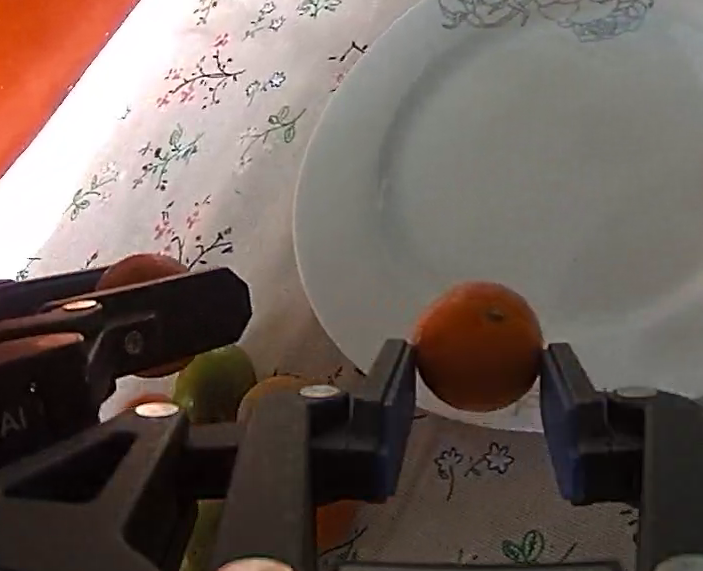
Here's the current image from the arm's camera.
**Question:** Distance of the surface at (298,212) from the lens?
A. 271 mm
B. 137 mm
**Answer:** A.

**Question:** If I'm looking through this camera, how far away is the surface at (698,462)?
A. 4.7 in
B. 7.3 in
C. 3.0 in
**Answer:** C.

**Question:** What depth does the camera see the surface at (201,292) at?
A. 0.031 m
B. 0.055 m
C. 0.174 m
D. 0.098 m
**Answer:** C.

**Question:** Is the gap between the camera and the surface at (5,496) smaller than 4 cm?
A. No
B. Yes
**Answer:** A.

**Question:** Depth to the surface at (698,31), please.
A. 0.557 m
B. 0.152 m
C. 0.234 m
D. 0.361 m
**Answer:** C.

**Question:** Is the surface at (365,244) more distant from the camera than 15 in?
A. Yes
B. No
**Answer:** B.

